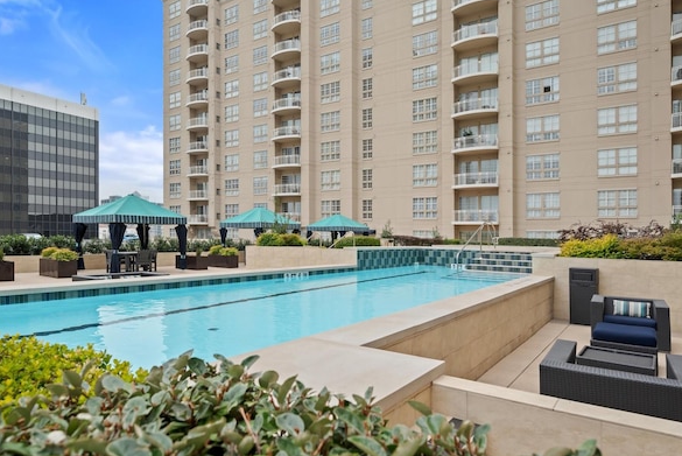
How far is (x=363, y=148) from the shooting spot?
30791mm

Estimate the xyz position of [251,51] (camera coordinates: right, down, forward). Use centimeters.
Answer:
(-710, -1393, 3543)

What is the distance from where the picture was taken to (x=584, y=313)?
7.67m

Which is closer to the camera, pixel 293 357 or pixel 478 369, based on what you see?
pixel 293 357

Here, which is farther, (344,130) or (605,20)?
(344,130)

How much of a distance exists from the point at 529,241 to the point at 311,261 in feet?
39.9

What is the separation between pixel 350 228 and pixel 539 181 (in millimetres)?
11291

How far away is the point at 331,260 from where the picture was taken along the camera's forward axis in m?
16.3

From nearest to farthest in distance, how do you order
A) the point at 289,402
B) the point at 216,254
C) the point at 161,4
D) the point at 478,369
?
1. the point at 289,402
2. the point at 478,369
3. the point at 216,254
4. the point at 161,4

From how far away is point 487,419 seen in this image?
2560 millimetres

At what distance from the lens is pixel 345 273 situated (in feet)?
49.5

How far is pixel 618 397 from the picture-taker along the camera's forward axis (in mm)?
3004

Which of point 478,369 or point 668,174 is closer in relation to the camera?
point 478,369

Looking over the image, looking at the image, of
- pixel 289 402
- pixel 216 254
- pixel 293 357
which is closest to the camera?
pixel 289 402

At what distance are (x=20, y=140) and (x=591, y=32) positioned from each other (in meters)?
73.3

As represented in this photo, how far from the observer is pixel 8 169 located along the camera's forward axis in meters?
64.1

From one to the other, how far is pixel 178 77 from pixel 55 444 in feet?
141

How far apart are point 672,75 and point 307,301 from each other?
21493 mm

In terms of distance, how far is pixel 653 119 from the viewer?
2112cm

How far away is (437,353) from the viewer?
416cm

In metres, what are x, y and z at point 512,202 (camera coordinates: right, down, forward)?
(9.50, -1.42, 24.56)

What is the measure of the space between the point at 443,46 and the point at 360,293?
21.2 m

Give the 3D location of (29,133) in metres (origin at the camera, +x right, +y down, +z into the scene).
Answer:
(-46.12, -13.99, 66.75)
